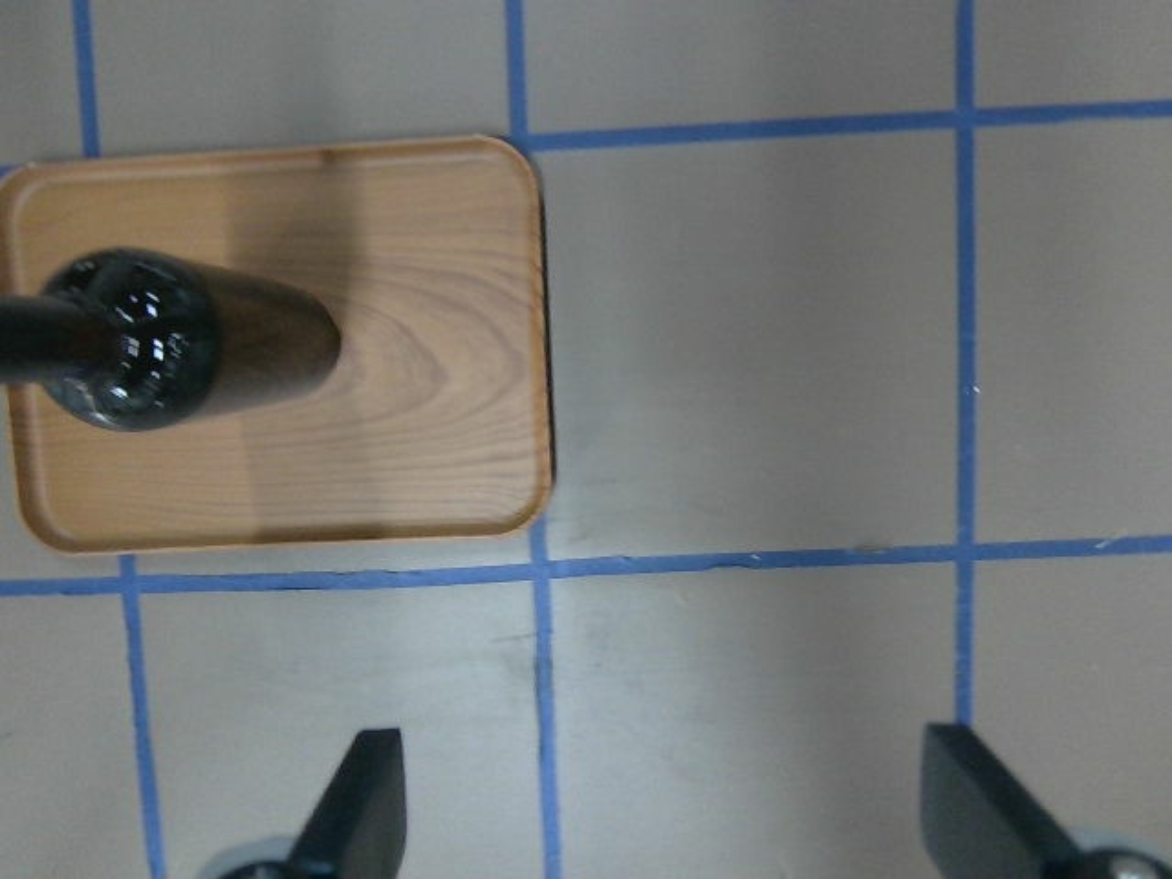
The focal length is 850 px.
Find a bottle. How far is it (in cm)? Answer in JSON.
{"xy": [143, 339], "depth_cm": 31.4}
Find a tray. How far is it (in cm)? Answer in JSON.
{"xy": [412, 237], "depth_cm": 47.1}
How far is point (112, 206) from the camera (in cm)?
47.5
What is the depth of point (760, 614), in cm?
48.7
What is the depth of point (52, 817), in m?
0.515
